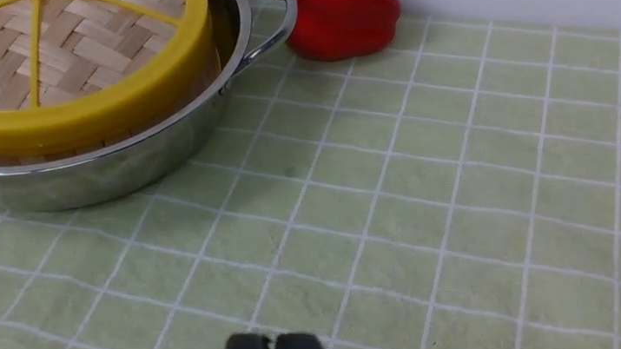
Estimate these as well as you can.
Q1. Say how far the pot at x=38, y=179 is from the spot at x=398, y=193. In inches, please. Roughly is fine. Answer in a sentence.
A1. Between the pot at x=38, y=179 and the spot at x=398, y=193, the distance is 9 inches.

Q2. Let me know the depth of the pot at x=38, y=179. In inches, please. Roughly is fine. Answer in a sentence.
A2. The range from the camera to the pot at x=38, y=179 is 19 inches.

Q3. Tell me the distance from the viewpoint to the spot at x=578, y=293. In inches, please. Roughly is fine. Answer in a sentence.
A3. The z-distance from the camera to the spot at x=578, y=293 is 18 inches.

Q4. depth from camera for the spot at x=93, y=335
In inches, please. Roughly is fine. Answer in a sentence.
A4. The spot at x=93, y=335 appears at a camera distance of 18 inches.

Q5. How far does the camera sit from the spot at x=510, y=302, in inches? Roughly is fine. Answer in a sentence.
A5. The camera sees the spot at x=510, y=302 at a depth of 18 inches.

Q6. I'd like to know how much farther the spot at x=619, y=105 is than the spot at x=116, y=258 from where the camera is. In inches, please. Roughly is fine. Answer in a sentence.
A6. From the viewpoint, the spot at x=619, y=105 is farther than the spot at x=116, y=258 by approximately 3 inches.

